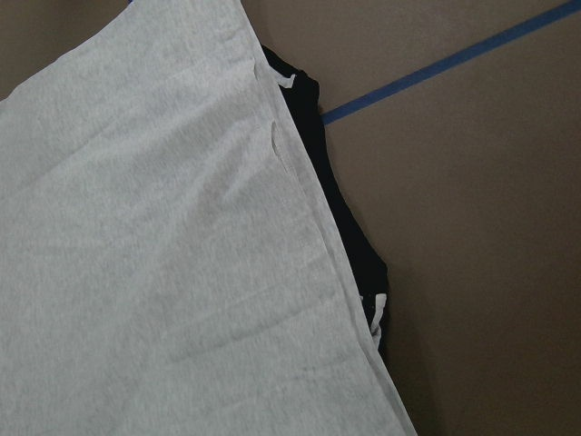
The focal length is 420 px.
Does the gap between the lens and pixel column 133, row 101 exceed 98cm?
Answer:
no
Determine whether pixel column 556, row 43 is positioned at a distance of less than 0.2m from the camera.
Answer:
no
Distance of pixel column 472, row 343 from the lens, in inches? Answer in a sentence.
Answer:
Pixel column 472, row 343 appears at a camera distance of 10.2in.
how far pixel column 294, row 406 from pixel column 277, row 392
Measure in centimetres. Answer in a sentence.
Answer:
Measured point to point, pixel column 294, row 406 and pixel column 277, row 392 are 1.5cm apart.
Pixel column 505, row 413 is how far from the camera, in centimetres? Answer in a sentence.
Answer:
In this image, the depth of pixel column 505, row 413 is roughly 24.3cm.
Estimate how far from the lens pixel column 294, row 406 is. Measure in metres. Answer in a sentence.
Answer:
The distance between the lens and pixel column 294, row 406 is 0.282m.
